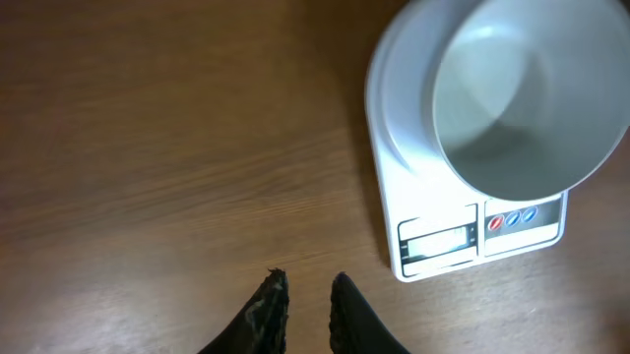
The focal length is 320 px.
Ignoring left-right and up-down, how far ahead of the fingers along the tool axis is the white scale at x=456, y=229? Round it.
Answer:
Around 15 cm
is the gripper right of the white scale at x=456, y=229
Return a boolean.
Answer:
False
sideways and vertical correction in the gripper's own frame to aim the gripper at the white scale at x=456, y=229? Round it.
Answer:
Right by 12 cm / down by 8 cm
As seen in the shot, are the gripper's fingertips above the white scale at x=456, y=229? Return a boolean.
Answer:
False
